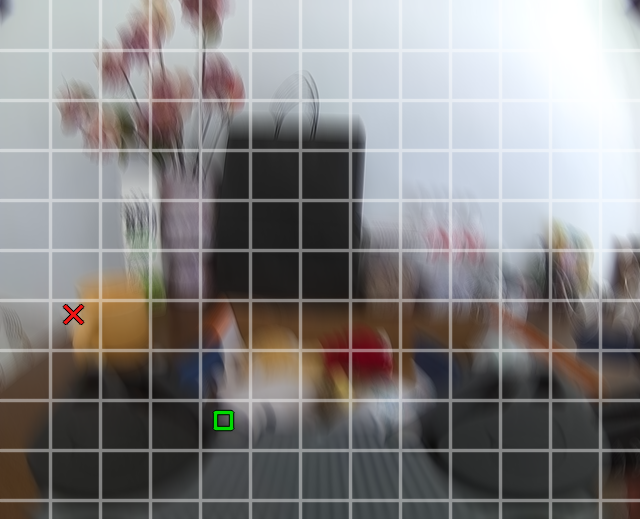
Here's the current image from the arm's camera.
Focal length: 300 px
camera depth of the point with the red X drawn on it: 64cm
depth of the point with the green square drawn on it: 6cm
